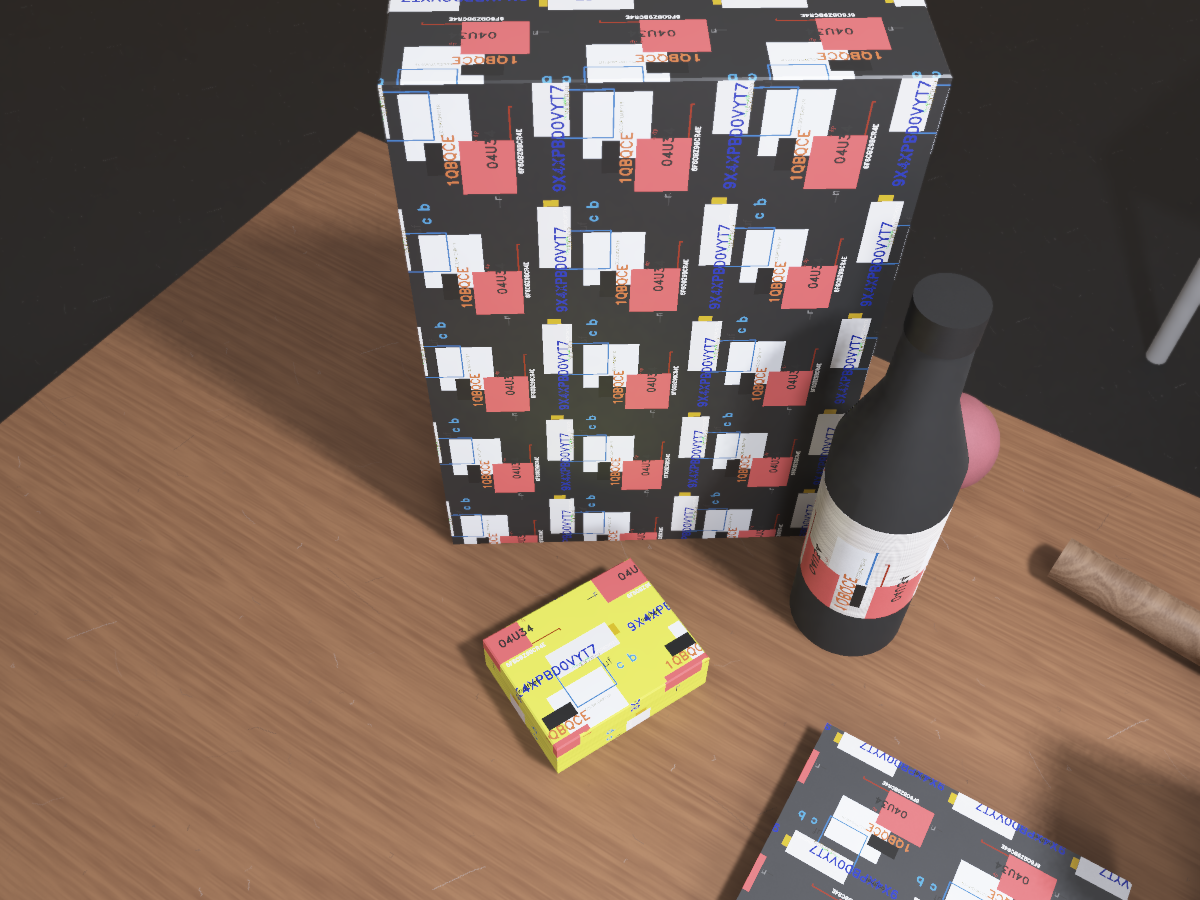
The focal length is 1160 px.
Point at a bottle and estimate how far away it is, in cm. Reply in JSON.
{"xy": [891, 477], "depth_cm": 49.3}
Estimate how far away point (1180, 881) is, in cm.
53.8
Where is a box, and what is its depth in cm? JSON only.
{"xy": [595, 663], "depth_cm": 57.2}
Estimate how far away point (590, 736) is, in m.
0.557
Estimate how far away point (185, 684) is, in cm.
59.4
